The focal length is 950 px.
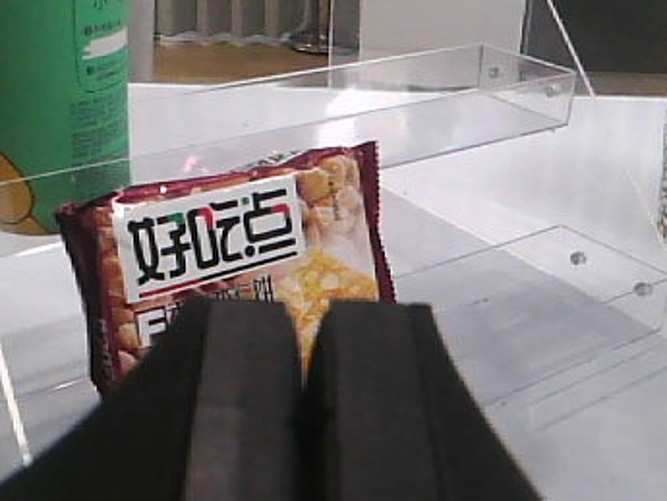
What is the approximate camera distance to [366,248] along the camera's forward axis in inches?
16.23

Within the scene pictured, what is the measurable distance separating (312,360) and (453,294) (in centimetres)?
45.5

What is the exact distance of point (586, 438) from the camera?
17.48 inches

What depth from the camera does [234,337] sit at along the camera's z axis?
10.6cm

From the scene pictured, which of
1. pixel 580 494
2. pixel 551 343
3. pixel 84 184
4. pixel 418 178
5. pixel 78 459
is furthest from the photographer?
pixel 418 178

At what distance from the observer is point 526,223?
2.148ft

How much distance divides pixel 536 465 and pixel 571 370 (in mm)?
82

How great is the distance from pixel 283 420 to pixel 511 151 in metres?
0.72

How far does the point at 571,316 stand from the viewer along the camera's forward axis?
1.778 ft

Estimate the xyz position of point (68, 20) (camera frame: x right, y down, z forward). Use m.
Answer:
(-0.099, -0.086, 0.345)

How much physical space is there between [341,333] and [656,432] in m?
0.38

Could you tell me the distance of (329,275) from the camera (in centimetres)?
40.0

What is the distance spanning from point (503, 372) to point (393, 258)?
0.435ft

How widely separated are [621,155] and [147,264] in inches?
21.01

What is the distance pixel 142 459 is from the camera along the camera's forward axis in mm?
83

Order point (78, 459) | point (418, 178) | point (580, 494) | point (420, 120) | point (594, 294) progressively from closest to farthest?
point (78, 459) < point (580, 494) < point (420, 120) < point (594, 294) < point (418, 178)

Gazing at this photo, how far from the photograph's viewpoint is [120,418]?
9.0cm

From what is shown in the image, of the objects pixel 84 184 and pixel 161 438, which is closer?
pixel 161 438

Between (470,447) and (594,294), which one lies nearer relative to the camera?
(470,447)

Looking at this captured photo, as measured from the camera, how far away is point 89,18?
35.0 centimetres

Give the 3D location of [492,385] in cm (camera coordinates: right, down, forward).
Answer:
(7.7, 6.5, 47.6)

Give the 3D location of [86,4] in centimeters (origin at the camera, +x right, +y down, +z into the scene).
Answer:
(-9.3, -9.2, 34.7)

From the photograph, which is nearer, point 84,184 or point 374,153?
point 84,184
